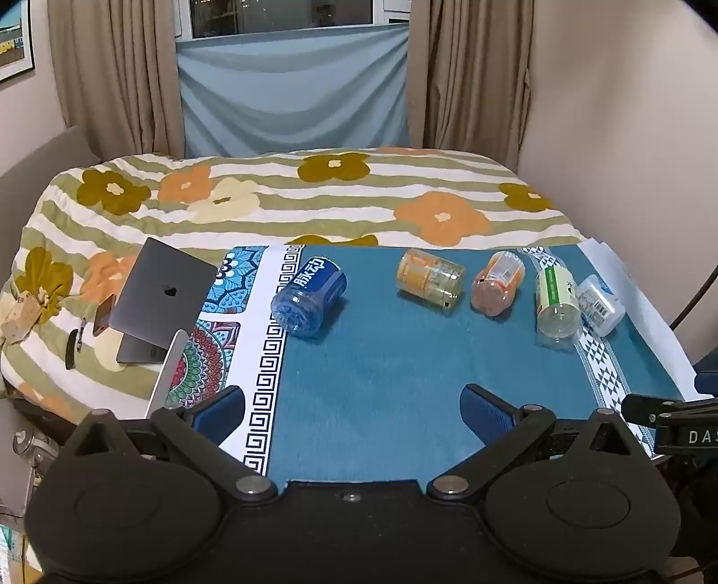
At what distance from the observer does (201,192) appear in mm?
1070

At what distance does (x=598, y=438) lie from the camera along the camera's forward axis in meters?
0.07

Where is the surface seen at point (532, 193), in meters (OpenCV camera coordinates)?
(0.652, -0.429, 1.037)

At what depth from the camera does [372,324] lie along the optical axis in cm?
42.0

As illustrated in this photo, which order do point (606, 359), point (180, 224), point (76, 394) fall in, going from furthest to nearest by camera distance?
point (180, 224)
point (76, 394)
point (606, 359)

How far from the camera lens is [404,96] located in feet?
4.44

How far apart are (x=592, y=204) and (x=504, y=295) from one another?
92.3 centimetres

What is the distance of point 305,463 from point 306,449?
0.051ft

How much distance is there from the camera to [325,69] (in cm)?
123.2

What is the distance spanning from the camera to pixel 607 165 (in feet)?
2.59

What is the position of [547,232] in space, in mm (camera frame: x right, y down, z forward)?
(559, -228, 827)

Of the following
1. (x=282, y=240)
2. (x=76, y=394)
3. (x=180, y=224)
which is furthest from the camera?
(x=180, y=224)

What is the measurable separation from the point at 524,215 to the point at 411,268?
2.411ft

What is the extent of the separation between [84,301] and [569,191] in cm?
166.5

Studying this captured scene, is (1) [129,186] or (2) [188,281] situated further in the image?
(1) [129,186]

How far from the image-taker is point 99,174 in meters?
0.93

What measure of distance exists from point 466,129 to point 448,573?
66.23 inches

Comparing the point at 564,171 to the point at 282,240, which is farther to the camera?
the point at 564,171

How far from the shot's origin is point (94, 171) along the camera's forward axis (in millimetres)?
925

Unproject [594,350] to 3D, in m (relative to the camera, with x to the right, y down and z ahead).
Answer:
(0.339, 0.054, 0.378)

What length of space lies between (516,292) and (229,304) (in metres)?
0.42

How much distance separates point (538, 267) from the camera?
0.50m

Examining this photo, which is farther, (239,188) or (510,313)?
(239,188)
